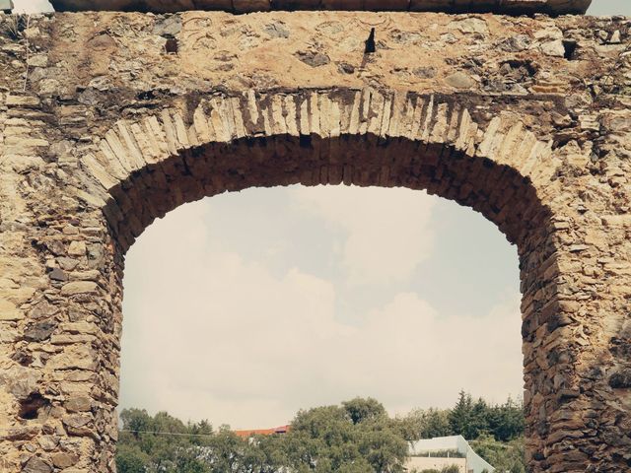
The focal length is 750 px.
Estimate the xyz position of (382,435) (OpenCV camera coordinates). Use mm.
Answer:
(3312, 9888, 37219)

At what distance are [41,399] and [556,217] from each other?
3.34 meters

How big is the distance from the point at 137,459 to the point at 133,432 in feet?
12.6

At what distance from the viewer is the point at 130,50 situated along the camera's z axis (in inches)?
201

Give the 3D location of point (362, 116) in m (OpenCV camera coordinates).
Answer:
(0.31, -0.78, 4.89)

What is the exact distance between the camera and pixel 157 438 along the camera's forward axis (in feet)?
120

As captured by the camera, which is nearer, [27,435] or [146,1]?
[27,435]

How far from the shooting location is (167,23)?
5.20 metres

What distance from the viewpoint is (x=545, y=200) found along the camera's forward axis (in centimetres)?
477

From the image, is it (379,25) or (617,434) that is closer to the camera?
(617,434)

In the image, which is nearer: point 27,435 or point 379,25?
point 27,435

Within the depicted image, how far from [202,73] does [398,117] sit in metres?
1.35

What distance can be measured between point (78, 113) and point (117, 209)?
69 cm

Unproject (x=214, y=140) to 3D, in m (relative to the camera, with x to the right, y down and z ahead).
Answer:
(-0.66, -0.62, 4.85)

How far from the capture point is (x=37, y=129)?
16.2ft

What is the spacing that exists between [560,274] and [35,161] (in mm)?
3422

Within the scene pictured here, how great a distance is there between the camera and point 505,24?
518cm

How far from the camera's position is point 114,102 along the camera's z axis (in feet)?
16.3

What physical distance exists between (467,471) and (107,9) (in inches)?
1273

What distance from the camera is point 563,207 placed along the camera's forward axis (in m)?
4.76

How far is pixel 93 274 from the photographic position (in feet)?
15.1
